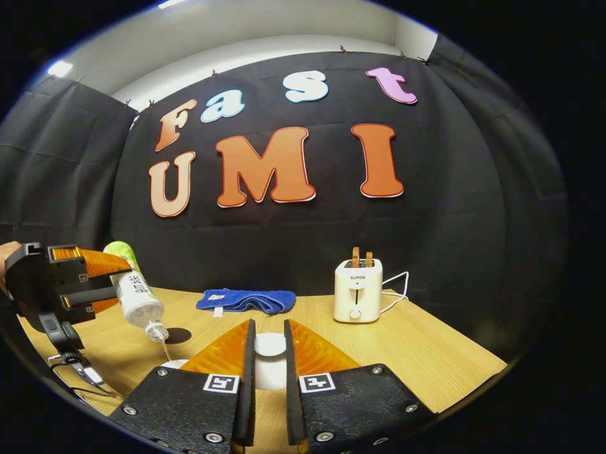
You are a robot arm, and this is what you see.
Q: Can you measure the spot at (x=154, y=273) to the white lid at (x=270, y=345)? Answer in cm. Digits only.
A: 94.5
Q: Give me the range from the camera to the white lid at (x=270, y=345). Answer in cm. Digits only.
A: 10.8
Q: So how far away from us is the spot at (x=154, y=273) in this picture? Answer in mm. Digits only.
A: 745
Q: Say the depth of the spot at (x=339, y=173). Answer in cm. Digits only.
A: 62.4
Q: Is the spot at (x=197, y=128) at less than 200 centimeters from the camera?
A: Yes.
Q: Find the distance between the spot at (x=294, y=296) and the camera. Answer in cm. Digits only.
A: 66.1
